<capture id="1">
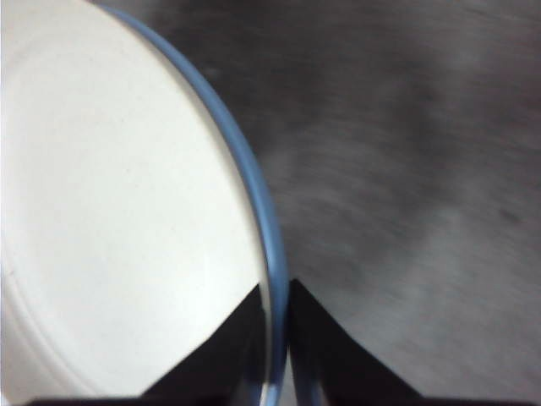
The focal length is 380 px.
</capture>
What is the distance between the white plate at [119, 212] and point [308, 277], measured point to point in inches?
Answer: 4.1 inches or so.
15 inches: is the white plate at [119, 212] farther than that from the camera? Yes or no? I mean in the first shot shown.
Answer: no
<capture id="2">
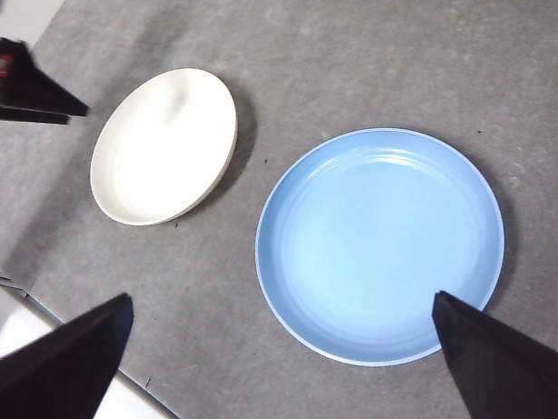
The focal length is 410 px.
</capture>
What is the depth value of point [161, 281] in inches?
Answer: I'd say 16.9 inches.
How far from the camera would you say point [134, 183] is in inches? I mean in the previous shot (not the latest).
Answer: Somewhere near 6.4 inches.
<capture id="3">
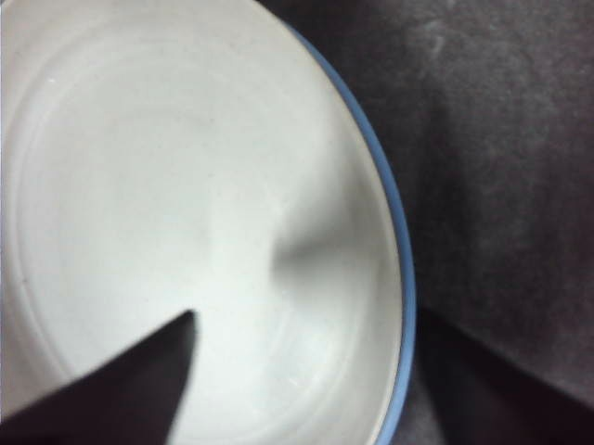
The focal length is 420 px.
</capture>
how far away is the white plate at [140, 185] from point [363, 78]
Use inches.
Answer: Approximately 3.8 inches.
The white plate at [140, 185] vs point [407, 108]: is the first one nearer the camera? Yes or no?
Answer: no
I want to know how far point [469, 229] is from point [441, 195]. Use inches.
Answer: Best guess: 0.5 inches.
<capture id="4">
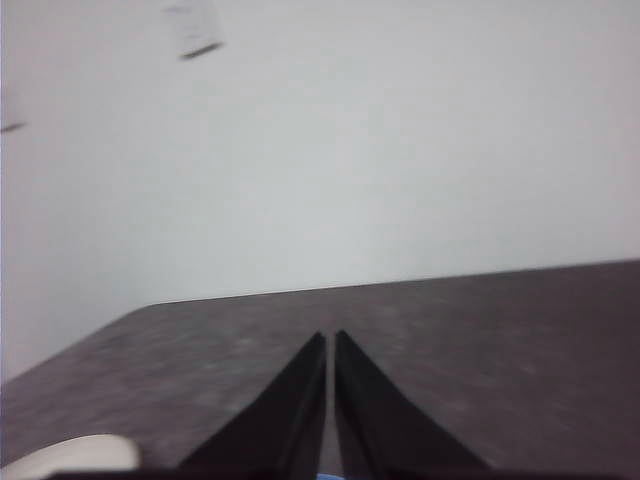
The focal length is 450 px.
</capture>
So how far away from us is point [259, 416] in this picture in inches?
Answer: About 3.2 inches from the camera.
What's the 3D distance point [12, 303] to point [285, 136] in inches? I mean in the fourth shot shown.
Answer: About 37.7 inches, straight-line.
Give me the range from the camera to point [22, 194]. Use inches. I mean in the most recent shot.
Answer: Depth: 41.6 inches.
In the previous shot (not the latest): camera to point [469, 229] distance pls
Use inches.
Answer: Looks like 4.8 inches.
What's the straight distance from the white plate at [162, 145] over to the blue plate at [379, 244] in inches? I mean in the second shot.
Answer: Around 11.6 inches, point to point.
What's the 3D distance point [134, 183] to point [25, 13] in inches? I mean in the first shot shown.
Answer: Roughly 3.1 inches in a straight line.
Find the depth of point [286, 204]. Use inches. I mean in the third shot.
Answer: Looks like 5.5 inches.
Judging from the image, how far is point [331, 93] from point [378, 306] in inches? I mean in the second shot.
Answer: They're about 8.9 inches apart.
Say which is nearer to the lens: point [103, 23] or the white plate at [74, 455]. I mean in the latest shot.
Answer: The white plate at [74, 455], I think.
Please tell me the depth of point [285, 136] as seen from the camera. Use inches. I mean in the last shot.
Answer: Point [285, 136] sits about 30.9 inches away.
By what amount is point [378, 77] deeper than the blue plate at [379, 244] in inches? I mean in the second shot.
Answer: 2.6 inches more distance.
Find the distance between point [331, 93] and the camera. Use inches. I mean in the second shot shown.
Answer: 17.0 inches, roughly.
